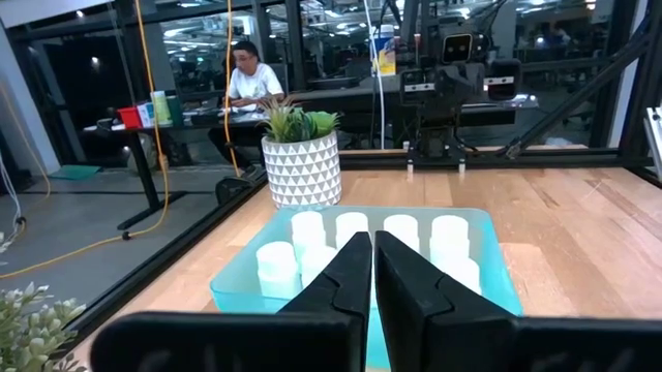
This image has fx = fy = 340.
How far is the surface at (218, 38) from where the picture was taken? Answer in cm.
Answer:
Around 327.8 centimeters
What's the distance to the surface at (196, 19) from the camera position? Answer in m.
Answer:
Around 3.240 meters
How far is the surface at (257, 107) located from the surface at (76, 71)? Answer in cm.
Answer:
Around 250.0 centimeters
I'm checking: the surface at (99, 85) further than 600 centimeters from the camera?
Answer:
No
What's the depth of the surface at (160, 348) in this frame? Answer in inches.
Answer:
Around 1.4 inches
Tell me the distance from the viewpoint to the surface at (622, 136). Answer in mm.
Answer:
Around 627 millimeters
